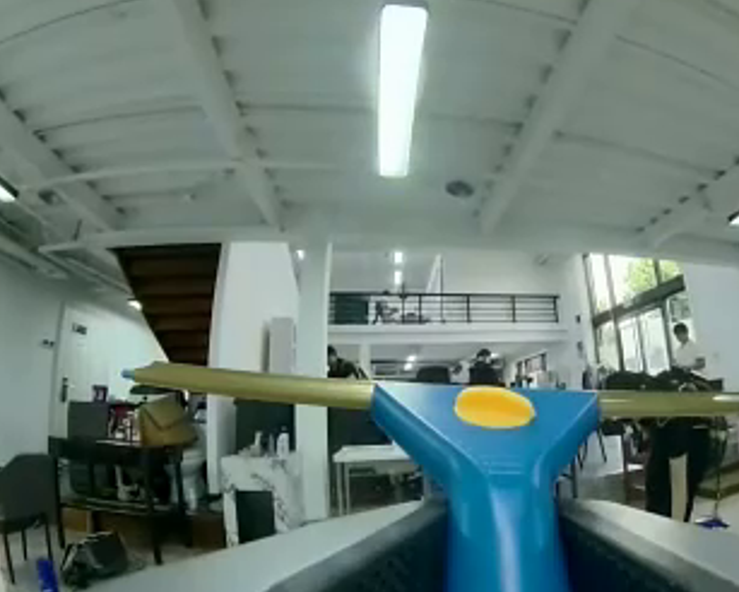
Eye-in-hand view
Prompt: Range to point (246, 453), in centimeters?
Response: 281.1cm

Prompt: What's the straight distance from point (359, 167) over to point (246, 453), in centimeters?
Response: 241.8cm

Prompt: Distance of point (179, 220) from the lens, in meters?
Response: 3.697m

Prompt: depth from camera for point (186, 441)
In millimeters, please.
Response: 3430mm

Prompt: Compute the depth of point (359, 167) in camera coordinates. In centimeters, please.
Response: 301.6cm

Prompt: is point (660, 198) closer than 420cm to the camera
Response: yes

